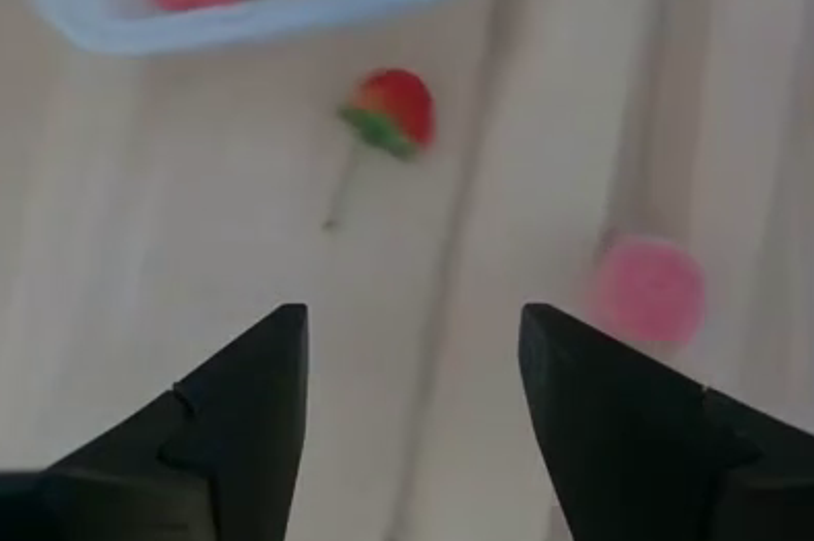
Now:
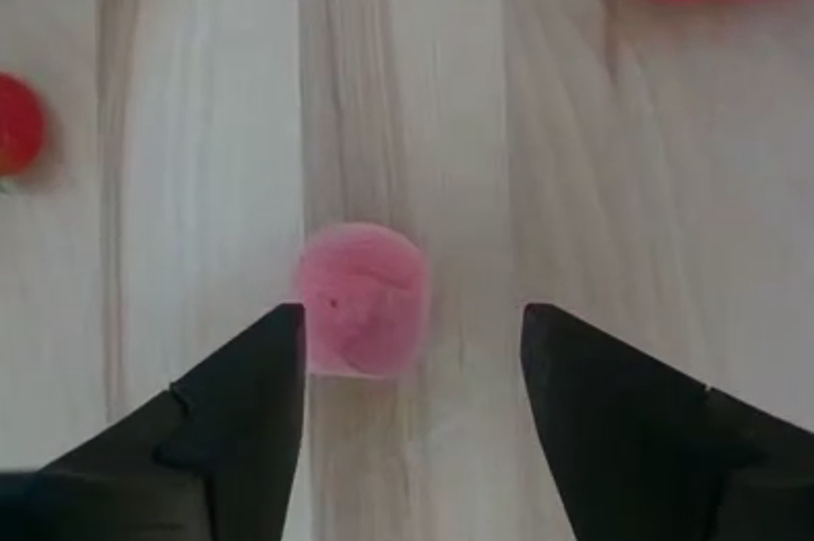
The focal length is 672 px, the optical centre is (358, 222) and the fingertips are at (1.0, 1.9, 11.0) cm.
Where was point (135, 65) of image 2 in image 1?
[502, 90]
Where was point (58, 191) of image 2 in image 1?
[427, 165]
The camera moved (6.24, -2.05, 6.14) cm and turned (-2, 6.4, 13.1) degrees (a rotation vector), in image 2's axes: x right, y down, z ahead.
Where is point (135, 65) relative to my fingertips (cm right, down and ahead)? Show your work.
Match in image 1: (502, 90)
Lens distortion: small
With the camera's turn undone = (502, 90) rotated by (2, -6.4, -13.1) degrees = (391, 47)
Shift in x = 391 − 135 = 256 px
Pixels from centre = 391 − 358 = 33 px
Depth = (focal length × move right − pixels from centre × move ahead) / shift = (672 × 6.24 − 33 × 6.14) / 256 = (4193.28 − 202.62) / 256 = 3990.66 / 256 = 15.6 cm
Right of the camera = (x − centre x) × depth / focal length = (135 − 358) × 15.6 / 672 = -5.2 cm
Down from the camera = (y − centre y) × depth / focal length = (65 − 222) × 15.6 / 672 = -3.6 cm
Offset = (right, down, depth) − fingertips = (-5.2, -3.6, 15.6) − (1.0, 1.9, 11.0) = (-6.2, -5.5, 4.6) cm
Between the fingers? no
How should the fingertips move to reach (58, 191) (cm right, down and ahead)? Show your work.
Match in image 1: (427, 165)
Lens distortion: small
With the camera's turn undone = (427, 165) rotated by (2, -6.4, -13.1) degrees = (335, 136)
Shift in x = 335 − 58 = 277 px
Pixels from centre = 335 − 358 = -23 px
Depth = (focal length × move right − pixels from centre × move ahead) / shift = (672 × 6.24 − (-23) × 6.14) / 277 = (4193.28 − (-141.22)) / 277 = 4334.5 / 277 = 15.6 cm
Right of the camera = (x − centre x) × depth / focal length = (58 − 358) × 15.6 / 672 = -7.0 cm
Down from the camera = (y − centre y) × depth / focal length = (191 − 222) × 15.6 / 672 = -0.7 cm
Offset = (right, down, depth) − fingertips = (-7.0, -0.7, 15.6) − (1.0, 1.9, 11.0) = (-8.0, -2.6, 4.6) cm
Between the fingers? no
